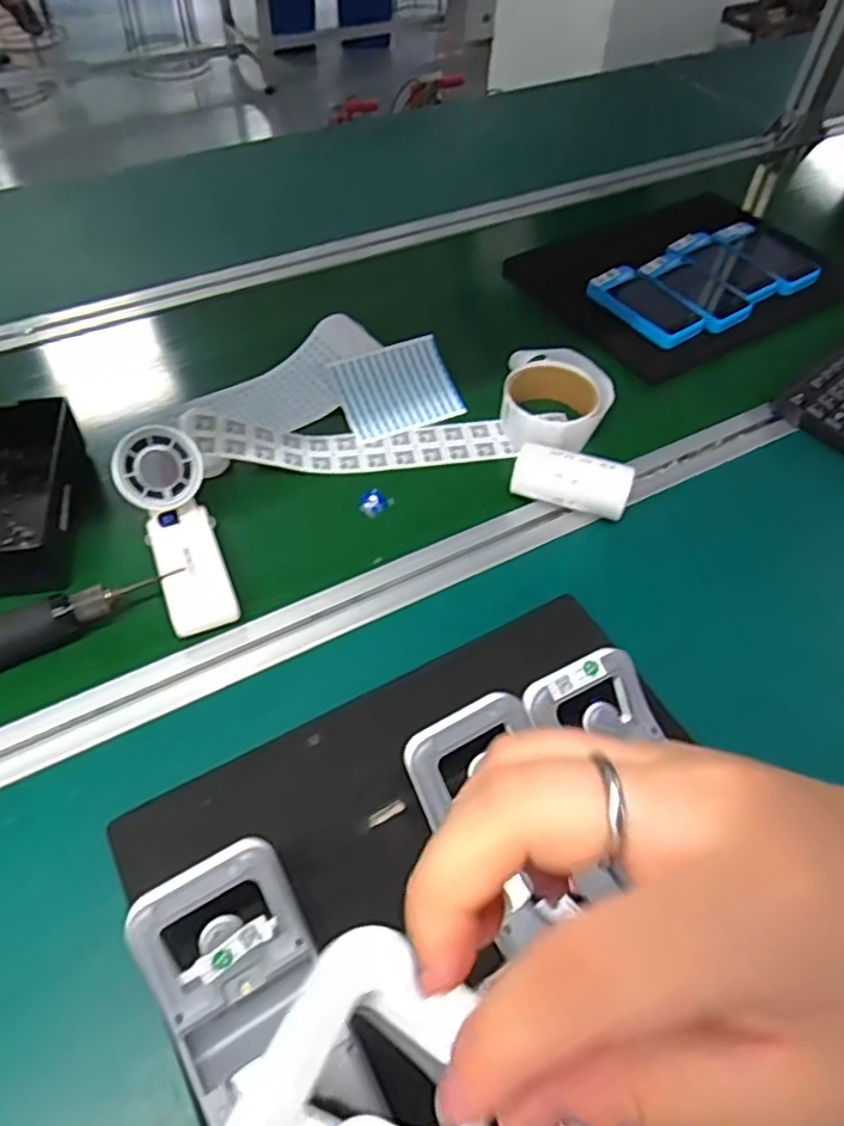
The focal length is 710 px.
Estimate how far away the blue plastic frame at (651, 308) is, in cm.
75.9
